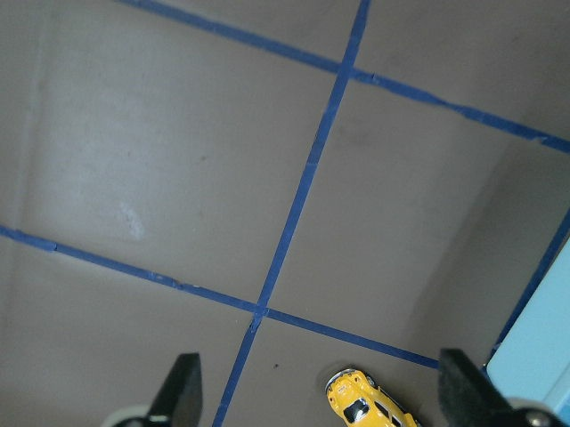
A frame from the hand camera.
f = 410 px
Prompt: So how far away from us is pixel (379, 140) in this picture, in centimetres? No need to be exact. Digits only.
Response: 36

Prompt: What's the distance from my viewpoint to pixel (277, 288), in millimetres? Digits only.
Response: 402

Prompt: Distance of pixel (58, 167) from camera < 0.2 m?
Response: No

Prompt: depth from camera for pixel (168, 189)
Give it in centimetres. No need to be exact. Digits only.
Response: 38

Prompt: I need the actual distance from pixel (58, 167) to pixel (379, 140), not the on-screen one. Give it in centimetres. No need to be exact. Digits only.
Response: 29

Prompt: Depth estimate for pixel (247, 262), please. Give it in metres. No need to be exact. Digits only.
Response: 0.40

